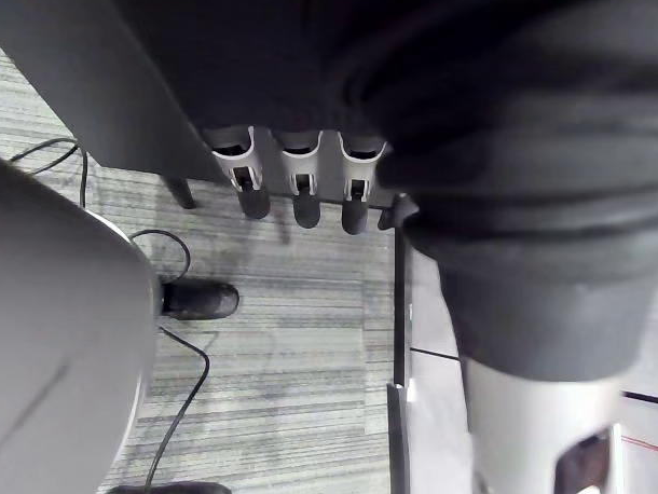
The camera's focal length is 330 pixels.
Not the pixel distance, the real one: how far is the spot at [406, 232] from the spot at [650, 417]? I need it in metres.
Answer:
Measured point to point, the spot at [406, 232] and the spot at [650, 417] are 0.401 m apart.
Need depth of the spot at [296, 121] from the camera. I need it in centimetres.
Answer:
The camera is separated from the spot at [296, 121] by 8.7 cm.
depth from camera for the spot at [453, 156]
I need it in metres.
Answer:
From the lens, the spot at [453, 156] is about 0.058 m away.
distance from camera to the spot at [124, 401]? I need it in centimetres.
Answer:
The spot at [124, 401] is at a depth of 16.6 cm.
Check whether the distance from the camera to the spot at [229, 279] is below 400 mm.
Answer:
no
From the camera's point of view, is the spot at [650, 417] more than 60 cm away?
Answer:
no
